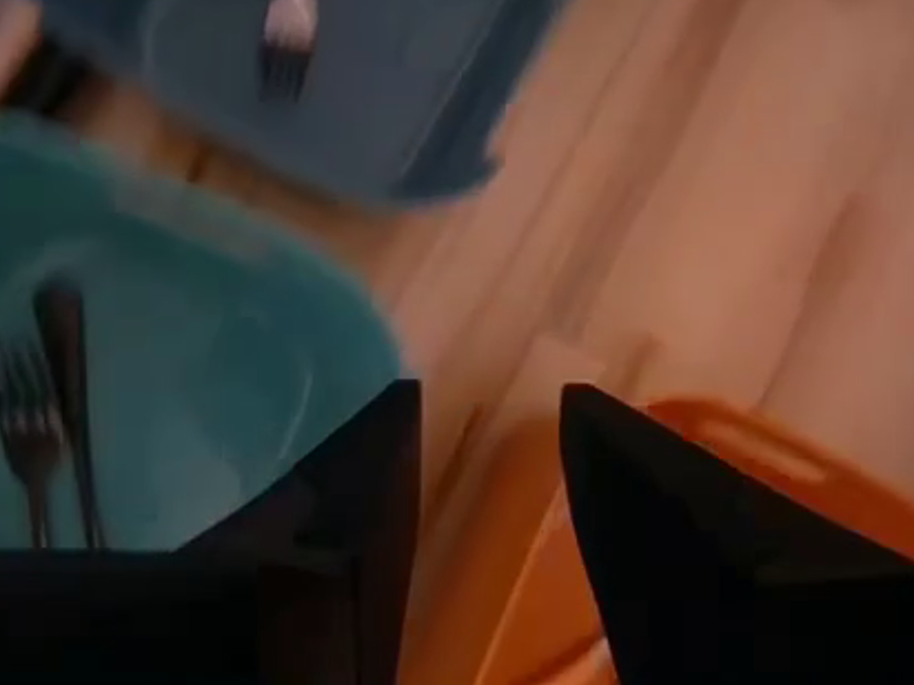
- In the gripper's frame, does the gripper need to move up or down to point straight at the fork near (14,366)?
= down
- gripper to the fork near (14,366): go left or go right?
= left
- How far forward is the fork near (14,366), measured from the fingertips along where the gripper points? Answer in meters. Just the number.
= 0.182
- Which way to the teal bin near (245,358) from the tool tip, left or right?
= left
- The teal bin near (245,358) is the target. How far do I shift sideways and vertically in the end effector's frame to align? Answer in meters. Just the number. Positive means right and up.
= [-0.101, -0.084]
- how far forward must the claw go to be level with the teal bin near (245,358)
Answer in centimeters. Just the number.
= 20.6
